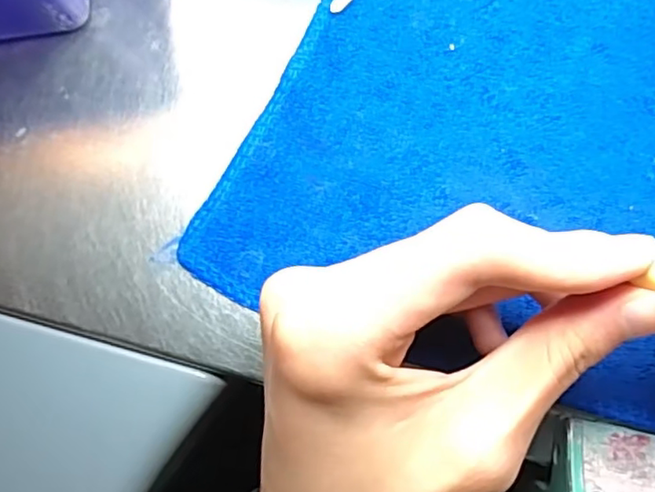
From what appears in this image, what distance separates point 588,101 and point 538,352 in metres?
0.12

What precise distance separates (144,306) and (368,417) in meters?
0.11

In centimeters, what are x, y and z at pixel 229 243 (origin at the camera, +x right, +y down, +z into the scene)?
(-3.5, -0.1, 22.4)

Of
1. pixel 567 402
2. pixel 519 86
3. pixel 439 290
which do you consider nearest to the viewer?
pixel 439 290

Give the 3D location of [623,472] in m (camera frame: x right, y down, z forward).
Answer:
(0.097, 0.074, 0.189)

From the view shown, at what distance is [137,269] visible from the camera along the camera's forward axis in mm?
228

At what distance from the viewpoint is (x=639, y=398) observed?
19.8 centimetres

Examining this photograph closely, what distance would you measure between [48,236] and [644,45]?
0.798 ft

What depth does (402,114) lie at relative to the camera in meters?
0.23

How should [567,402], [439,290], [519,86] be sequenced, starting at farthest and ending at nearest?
[519,86] → [567,402] → [439,290]

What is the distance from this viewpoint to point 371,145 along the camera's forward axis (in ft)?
0.74

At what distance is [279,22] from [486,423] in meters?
0.17

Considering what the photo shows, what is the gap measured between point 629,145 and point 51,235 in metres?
0.22

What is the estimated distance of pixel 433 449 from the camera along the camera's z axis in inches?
5.88

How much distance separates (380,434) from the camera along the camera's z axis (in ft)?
0.49

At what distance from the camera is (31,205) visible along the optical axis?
237mm

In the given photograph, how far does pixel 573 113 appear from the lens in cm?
21.9

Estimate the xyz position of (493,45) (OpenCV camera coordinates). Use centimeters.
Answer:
(6.7, -8.0, 22.7)

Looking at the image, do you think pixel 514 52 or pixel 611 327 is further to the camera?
pixel 514 52

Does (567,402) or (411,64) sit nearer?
(567,402)

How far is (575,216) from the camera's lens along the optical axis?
0.21m

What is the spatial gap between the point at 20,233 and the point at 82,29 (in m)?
0.08

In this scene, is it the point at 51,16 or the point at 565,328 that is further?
the point at 51,16
